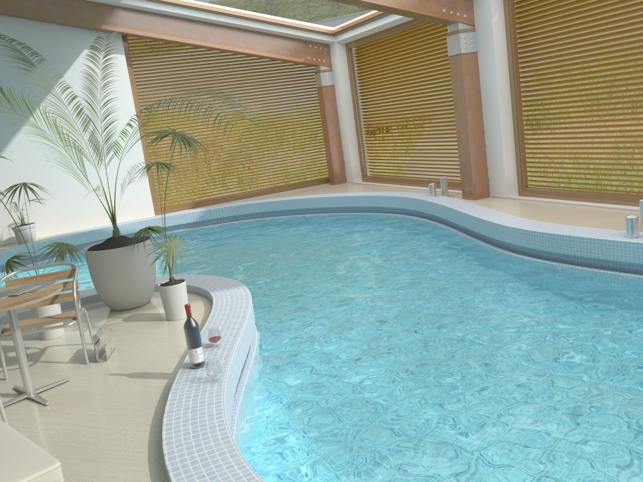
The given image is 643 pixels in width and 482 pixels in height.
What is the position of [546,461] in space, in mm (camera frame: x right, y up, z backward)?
(1148, -1121, -3240)

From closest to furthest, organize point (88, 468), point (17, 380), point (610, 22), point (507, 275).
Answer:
point (88, 468), point (17, 380), point (507, 275), point (610, 22)

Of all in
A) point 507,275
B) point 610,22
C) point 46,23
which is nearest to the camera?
point 507,275

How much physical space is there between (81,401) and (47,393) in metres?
0.40

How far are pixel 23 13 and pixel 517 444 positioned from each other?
11352 millimetres

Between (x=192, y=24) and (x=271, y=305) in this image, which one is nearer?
(x=271, y=305)

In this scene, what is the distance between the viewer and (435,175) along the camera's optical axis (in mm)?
11823

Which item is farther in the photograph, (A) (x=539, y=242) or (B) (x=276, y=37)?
(B) (x=276, y=37)

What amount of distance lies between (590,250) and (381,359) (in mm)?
2741

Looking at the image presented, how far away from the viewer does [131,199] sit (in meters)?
12.7

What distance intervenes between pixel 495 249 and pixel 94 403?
5097 millimetres

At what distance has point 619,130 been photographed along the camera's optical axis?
25.9 feet

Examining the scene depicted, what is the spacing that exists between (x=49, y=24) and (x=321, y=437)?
35.4 ft

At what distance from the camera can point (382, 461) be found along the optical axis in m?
3.43

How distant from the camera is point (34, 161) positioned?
1187 centimetres

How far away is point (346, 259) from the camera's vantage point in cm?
810

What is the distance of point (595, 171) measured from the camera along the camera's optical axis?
51.7 ft

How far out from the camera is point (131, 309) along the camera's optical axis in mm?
6172

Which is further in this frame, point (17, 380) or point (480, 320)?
point (480, 320)

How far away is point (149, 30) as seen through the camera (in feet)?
39.7

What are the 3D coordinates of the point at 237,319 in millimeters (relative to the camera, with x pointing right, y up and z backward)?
(-683, -639, -5130)

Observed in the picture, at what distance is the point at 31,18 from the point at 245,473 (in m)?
11.1

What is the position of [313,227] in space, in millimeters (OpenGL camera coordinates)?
(-134, 237, -10747)
